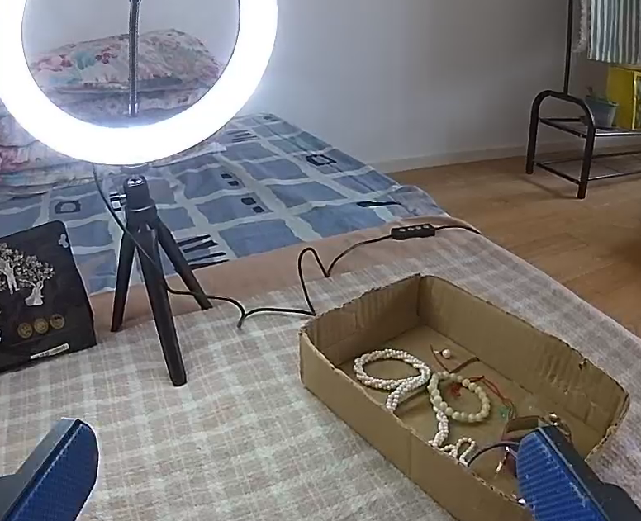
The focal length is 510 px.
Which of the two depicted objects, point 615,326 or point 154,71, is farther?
point 154,71

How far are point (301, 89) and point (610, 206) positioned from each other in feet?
4.141

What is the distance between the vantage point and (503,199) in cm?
180.4

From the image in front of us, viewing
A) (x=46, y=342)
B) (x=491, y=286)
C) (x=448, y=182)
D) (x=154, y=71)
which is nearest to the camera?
(x=46, y=342)

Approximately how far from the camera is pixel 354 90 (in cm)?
184.7

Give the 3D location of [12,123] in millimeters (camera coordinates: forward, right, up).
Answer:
(973, -691, 319)

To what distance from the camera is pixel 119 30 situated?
1.400 meters

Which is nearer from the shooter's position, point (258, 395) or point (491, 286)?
point (258, 395)

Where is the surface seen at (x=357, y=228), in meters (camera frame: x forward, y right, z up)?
(0.823, 0.059, 0.052)

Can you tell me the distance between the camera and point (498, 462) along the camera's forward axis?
0.370m

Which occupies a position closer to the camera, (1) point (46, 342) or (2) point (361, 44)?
(1) point (46, 342)

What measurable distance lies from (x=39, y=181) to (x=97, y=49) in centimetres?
33.8

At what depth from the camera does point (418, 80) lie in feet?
6.343

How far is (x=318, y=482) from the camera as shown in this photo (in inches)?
14.65

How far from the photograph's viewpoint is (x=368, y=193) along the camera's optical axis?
988mm

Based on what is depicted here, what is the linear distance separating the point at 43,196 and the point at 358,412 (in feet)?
3.180

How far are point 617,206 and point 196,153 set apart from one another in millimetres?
1567

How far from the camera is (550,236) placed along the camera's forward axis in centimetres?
152.1

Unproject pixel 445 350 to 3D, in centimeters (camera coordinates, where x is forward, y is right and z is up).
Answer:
(50.6, 12.9, -9.1)

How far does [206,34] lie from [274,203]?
91.1 centimetres

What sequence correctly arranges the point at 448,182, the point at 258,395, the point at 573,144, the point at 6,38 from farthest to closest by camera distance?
the point at 573,144 → the point at 448,182 → the point at 258,395 → the point at 6,38

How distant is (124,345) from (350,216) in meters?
0.463

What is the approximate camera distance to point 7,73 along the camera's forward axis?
1.142ft
